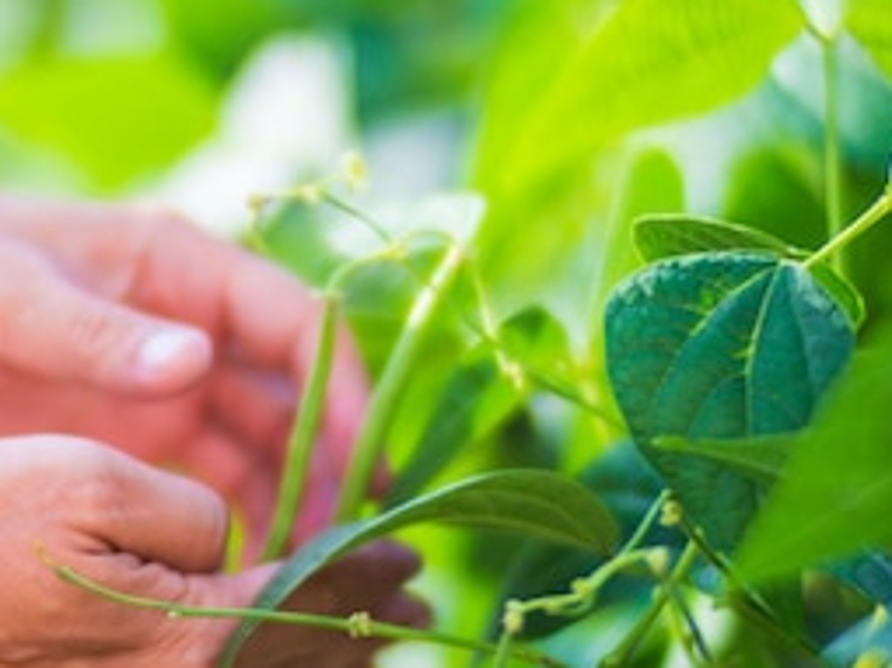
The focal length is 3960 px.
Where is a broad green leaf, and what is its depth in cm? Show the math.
Position in the image: (446, 508)
Edges: (222, 648), (592, 494)
Span in pixels = √((592 - 222)² + (648 - 494)²) = 401 px
Real span ≈ 9.0 cm
Distance from the camera = focal length × real span / span in pixels = 3960 × 9.0 / 401 = 88.9 cm
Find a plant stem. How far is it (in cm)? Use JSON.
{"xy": [390, 631], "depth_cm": 90.3}
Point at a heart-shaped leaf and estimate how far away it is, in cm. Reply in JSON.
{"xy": [662, 57], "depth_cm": 98.6}
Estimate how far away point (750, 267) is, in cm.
86.2
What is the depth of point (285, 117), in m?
1.378
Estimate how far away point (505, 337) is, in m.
1.023
